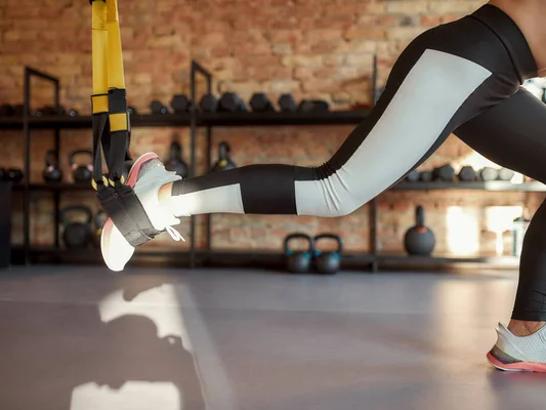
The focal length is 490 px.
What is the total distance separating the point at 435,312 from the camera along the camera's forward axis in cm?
209

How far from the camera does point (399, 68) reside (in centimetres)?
109

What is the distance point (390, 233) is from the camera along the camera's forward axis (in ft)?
13.1

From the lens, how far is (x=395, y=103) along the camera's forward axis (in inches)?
40.8

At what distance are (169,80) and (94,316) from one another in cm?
274

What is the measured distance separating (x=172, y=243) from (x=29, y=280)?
4.35 ft

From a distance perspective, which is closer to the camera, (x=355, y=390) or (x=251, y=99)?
(x=355, y=390)

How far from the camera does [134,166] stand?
1.30m

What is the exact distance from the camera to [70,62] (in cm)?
440

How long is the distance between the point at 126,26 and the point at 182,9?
523mm

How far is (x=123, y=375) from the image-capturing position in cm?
125

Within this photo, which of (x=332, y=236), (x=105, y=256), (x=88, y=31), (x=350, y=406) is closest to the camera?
(x=350, y=406)

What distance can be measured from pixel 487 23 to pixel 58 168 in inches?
143

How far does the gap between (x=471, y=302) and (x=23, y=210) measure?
12.3 feet

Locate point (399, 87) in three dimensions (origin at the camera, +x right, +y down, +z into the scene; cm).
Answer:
(27, -25, 105)

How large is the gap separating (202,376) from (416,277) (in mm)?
2371

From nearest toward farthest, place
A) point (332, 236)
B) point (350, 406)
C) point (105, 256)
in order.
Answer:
point (350, 406), point (105, 256), point (332, 236)

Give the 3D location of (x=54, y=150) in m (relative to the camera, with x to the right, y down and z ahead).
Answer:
(-1.87, -0.47, 4.29)

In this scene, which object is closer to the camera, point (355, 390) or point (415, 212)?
point (355, 390)

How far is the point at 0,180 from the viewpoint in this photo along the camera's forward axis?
12.1 feet

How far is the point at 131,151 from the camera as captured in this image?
4.25m

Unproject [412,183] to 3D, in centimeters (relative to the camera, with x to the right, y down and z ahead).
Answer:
(100, -15, 350)

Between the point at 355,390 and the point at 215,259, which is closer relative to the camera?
the point at 355,390
